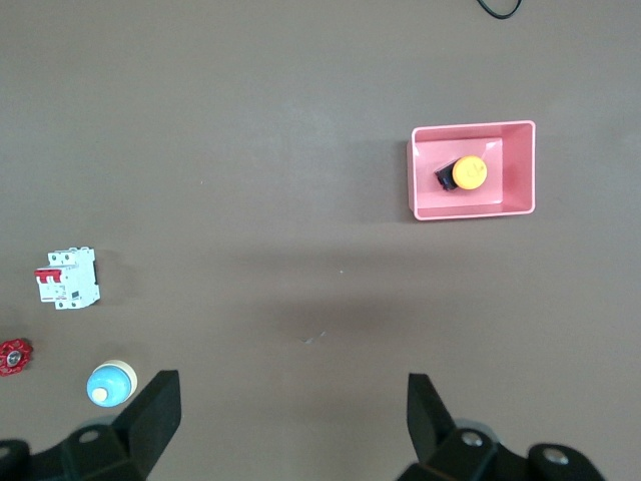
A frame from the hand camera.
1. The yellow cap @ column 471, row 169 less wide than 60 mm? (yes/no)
yes
